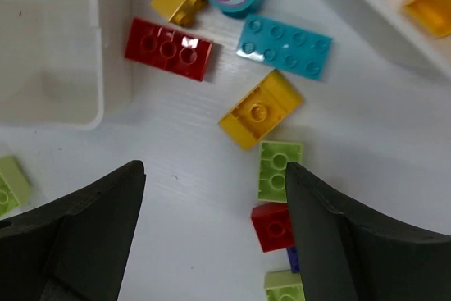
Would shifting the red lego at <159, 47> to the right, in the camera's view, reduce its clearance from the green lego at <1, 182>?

No.

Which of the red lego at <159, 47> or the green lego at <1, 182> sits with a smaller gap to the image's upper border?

The red lego.

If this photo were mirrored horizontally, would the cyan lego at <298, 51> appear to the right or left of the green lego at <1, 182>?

Left.

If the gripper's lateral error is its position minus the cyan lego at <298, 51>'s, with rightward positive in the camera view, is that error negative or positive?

Negative.

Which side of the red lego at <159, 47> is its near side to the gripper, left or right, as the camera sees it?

Right.

